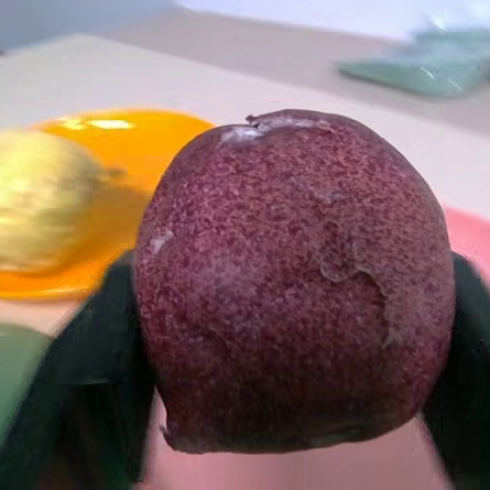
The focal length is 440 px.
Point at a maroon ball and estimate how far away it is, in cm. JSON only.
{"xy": [293, 259], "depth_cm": 5.9}
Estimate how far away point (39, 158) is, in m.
0.199
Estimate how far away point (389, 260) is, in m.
0.060
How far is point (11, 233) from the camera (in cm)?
19.3
